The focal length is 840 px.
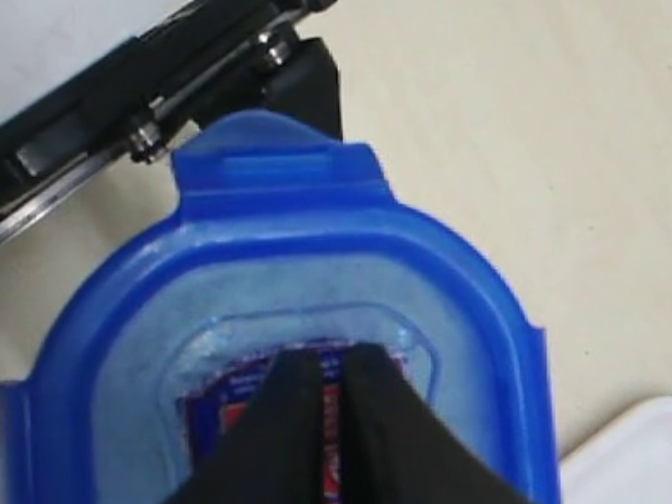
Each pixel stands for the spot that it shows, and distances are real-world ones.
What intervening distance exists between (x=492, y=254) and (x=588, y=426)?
3.14 inches

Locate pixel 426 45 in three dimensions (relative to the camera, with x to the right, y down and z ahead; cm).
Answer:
(3.6, -8.2, 33.3)

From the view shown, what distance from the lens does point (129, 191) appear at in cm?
29.4

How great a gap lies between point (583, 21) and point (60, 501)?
1.008ft

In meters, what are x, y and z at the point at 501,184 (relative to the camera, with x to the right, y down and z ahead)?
(0.066, -0.027, 0.342)

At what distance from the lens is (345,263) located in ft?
0.432

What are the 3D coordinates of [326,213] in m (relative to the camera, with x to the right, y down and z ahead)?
(-0.001, -0.006, 0.131)

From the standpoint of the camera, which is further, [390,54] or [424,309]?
[390,54]

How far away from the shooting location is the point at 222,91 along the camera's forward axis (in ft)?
0.518

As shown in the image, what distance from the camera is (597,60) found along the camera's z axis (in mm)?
359

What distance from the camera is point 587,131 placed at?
0.356 m

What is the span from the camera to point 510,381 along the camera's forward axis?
0.139 meters

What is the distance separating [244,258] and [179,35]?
0.046m

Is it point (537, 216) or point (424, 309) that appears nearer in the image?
point (424, 309)

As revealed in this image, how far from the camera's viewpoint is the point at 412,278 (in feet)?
0.442

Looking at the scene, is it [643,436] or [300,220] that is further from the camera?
[643,436]

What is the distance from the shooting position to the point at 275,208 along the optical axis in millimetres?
130

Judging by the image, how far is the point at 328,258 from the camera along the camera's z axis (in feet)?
0.430

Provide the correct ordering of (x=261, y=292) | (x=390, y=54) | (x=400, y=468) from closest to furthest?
(x=400, y=468) → (x=261, y=292) → (x=390, y=54)

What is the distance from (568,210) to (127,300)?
0.862 feet

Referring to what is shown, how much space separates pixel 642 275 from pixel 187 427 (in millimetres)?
282

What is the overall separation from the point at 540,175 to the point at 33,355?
207 millimetres

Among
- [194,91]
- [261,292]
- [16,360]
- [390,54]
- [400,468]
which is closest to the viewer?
[400,468]
